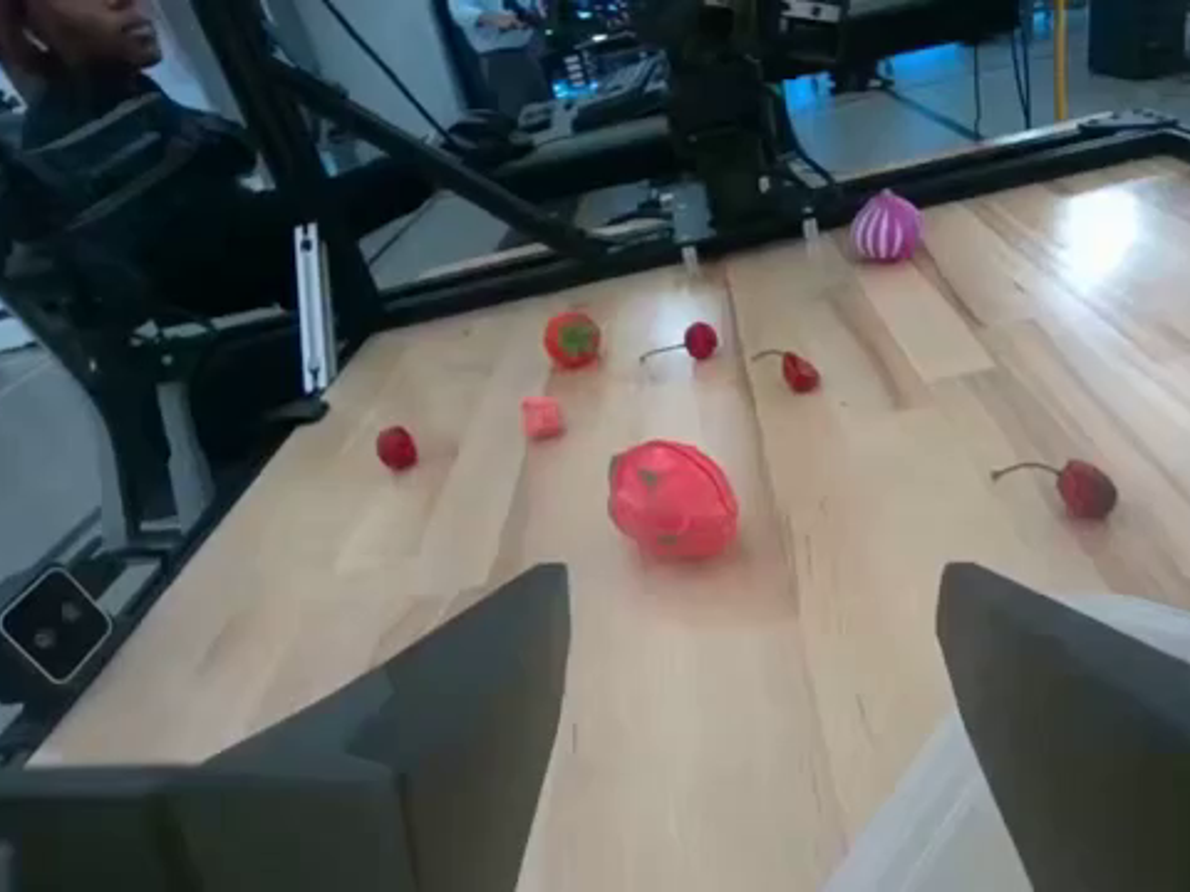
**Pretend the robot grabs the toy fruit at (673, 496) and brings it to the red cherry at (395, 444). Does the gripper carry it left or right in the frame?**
left

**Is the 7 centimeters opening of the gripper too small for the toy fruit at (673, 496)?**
no

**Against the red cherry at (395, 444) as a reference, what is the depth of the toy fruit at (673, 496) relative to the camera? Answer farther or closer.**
closer

